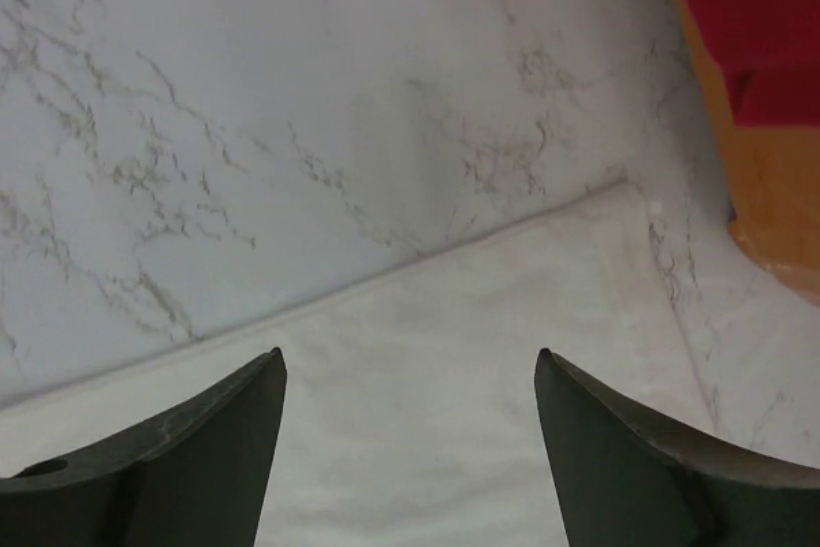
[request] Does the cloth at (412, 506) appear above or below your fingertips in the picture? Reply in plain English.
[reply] In the picture, the cloth at (412, 506) is below the fingertips.
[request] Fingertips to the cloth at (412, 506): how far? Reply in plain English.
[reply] I estimate 14.2 centimetres.
